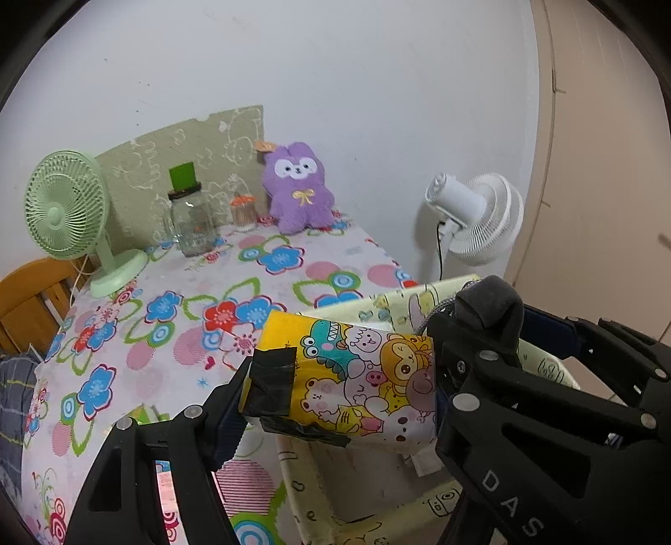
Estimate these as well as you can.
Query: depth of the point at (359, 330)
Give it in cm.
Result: Around 10.9 centimeters.
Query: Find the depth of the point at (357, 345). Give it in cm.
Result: Around 10.3 centimeters.
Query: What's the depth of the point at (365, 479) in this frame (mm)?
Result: Around 166 millimeters.
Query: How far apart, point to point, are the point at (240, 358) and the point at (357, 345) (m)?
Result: Around 0.217 meters.
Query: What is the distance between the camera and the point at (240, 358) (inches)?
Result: Around 10.9 inches.
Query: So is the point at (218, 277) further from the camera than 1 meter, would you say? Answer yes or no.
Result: No.
